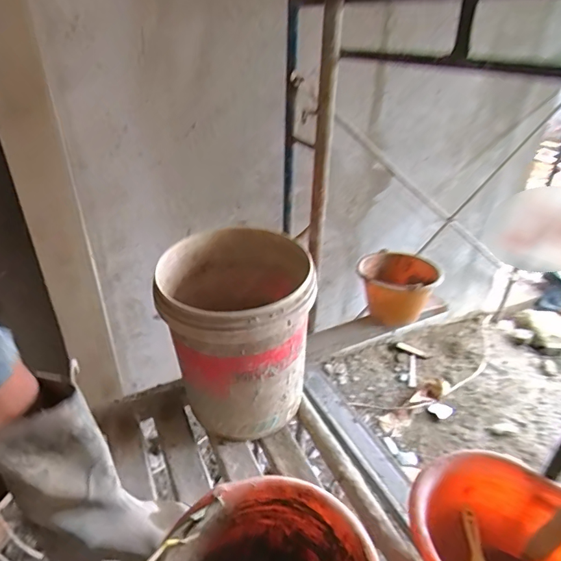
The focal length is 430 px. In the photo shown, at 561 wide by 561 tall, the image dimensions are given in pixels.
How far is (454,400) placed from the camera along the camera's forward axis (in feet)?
7.259

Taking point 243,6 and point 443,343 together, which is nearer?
point 243,6

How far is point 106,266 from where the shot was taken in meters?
1.615

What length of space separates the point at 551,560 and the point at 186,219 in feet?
4.329

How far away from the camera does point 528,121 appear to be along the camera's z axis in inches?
71.01

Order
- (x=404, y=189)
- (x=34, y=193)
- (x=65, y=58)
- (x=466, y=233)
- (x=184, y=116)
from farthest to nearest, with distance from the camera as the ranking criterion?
(x=466, y=233), (x=404, y=189), (x=184, y=116), (x=65, y=58), (x=34, y=193)

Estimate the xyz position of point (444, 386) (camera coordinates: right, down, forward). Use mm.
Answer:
(871, 560, 2258)

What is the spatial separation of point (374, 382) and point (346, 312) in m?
0.457

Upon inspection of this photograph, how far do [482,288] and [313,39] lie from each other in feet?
5.920

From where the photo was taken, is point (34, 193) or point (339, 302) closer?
point (34, 193)

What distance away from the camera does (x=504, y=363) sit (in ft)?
8.101

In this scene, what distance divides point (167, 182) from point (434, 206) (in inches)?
43.20

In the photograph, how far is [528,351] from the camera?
2.542m

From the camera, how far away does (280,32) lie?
1.399 m

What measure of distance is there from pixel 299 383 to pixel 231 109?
1064 millimetres

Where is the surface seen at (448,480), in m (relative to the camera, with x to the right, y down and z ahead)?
(0.302, 0.359, 0.765)

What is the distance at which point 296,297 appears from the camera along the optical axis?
2.491ft

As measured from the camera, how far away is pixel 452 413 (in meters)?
2.156

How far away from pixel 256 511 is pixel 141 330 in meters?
1.205

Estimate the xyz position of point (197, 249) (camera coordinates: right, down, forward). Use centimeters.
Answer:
(-18.1, -6.9, 93.0)

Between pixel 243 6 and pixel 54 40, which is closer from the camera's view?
pixel 54 40

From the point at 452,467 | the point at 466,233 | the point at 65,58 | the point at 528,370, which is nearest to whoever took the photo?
the point at 452,467

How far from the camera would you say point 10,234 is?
1139 millimetres
